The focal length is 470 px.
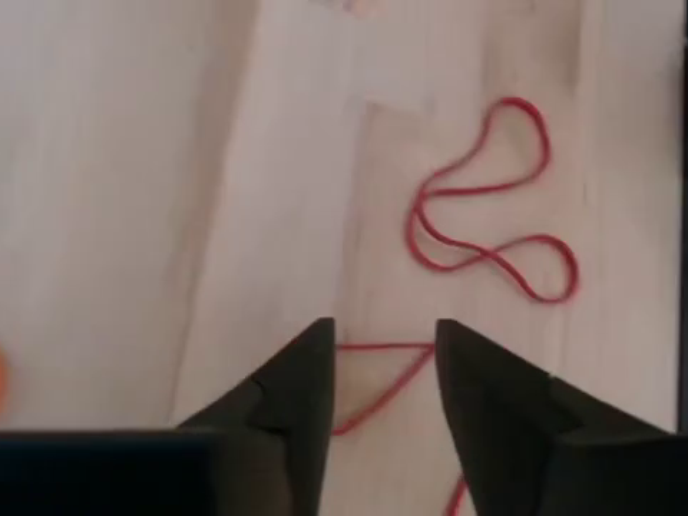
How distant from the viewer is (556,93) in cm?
19.6

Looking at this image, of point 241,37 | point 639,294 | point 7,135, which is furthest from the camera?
point 639,294

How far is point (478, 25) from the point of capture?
193 mm

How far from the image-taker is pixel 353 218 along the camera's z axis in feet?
0.550

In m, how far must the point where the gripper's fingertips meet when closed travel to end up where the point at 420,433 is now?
0.068

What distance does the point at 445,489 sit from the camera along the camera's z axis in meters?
0.160

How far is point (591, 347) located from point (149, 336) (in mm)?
163

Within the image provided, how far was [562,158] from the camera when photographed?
0.630 ft

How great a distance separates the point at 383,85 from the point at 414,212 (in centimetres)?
5.1

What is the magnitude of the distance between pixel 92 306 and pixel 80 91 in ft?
0.234

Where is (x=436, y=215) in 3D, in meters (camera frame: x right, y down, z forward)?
(0.035, -0.016, 0.175)

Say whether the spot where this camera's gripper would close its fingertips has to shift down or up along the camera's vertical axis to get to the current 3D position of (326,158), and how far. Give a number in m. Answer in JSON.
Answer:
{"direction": "up", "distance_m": 0.056}

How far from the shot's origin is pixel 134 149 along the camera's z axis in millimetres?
154

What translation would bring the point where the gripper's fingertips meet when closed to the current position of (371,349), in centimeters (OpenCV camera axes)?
(-0.1, 1.2, 5.2)

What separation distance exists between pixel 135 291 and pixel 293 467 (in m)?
0.106

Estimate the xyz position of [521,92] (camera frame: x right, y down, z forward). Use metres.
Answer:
(0.074, -0.069, 0.192)

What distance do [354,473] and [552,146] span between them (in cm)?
14.9

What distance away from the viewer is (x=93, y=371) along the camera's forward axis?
14.2 cm

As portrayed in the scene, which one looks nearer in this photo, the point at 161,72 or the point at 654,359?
the point at 161,72

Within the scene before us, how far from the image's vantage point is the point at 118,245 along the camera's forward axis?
14.9cm

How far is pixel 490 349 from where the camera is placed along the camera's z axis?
3.38 inches

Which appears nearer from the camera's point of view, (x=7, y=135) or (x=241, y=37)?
(x=7, y=135)

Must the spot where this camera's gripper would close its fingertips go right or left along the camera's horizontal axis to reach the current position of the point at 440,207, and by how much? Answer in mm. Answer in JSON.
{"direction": "right", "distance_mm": 26}

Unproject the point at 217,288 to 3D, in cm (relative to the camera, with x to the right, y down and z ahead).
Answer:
(-4.2, 1.0, 15.3)

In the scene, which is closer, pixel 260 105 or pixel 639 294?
pixel 260 105

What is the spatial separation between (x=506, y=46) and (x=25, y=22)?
7.04 inches

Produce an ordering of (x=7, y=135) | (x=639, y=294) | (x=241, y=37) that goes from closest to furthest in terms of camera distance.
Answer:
1. (x=7, y=135)
2. (x=241, y=37)
3. (x=639, y=294)
